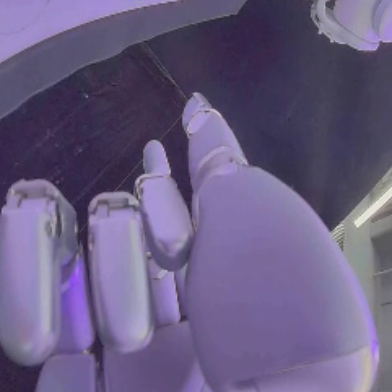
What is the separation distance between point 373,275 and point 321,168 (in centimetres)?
210.6

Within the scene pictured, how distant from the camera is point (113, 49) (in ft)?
1.011

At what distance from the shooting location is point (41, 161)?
621 millimetres

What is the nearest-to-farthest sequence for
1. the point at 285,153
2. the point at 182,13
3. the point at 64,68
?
the point at 64,68, the point at 182,13, the point at 285,153

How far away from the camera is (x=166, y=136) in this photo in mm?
906

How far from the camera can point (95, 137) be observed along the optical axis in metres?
0.737

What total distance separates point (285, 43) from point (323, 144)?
18.04 inches

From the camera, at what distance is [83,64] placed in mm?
273

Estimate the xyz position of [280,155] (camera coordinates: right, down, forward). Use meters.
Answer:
(0.436, -0.168, 1.068)

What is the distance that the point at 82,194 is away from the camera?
0.704 meters

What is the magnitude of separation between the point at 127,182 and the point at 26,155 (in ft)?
1.193

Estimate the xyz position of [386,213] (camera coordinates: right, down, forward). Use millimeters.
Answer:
(2485, 210, 2191)

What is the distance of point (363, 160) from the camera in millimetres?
985

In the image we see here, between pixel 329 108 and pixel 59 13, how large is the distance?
109.7 centimetres

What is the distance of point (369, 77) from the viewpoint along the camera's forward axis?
2.572 ft

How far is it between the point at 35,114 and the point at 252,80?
883 mm

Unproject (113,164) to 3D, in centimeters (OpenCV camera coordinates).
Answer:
(-30.6, -8.9, 77.6)

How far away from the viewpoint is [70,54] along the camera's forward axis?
23.4 centimetres

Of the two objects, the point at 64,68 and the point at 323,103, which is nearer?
the point at 64,68

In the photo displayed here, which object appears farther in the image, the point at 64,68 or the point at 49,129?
the point at 49,129

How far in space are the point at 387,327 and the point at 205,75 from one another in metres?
3.087

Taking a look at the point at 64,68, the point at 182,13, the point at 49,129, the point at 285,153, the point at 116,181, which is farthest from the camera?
the point at 285,153

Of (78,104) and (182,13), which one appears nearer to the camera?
(182,13)
